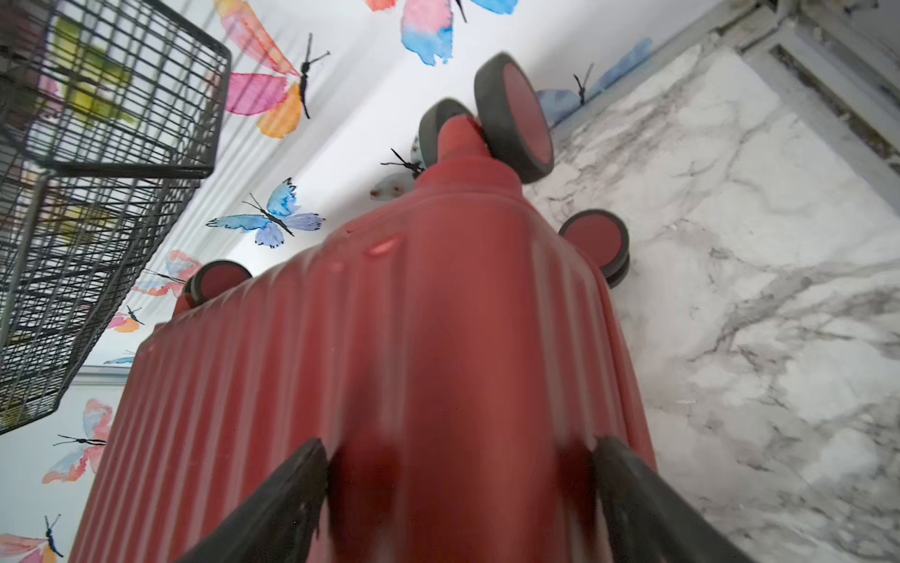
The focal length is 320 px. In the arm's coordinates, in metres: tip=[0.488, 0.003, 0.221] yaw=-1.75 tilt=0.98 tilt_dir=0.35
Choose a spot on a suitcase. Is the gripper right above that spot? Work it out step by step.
Suitcase: at (398, 348)
Going straight down, the gripper lands at: (453, 459)
Gap right in the image ≈ -0.004 m
Gap up in the image ≈ 0.029 m
Image right, in the arm's axes = (cos(yaw), sin(yaw)) = (cos(-1.75), sin(-1.75)) = (-0.178, -0.984)
Image up, in the arm's axes = (-sin(yaw), cos(yaw)) = (0.984, -0.178)
Move = gap right × image right + gap up × image up = -0.004 × (-0.178, -0.984) + 0.029 × (0.984, -0.178) = (0.029, -0.001) m
Target = tip + move = (0.488, 0.003) + (0.029, -0.001) = (0.517, 0.002) m
Distance to move = √(0.029² + (-0.001)²) = 0.029 m
Lined up (within 0.02 m)? 0.029 ≥ 0.02, so no
